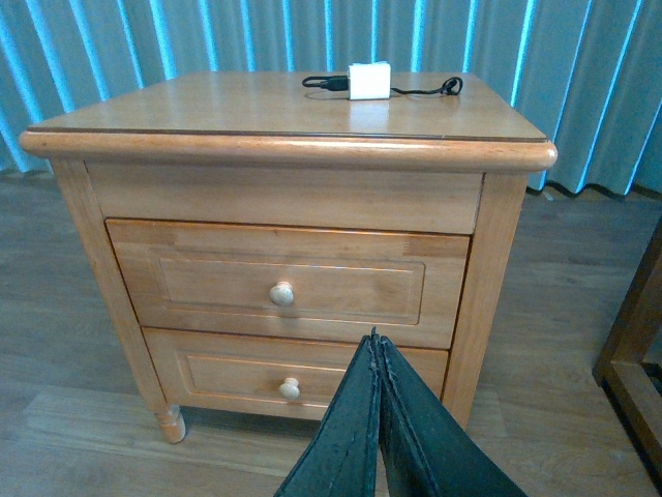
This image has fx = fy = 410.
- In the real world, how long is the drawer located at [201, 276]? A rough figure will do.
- Somewhere around 37 centimeters.
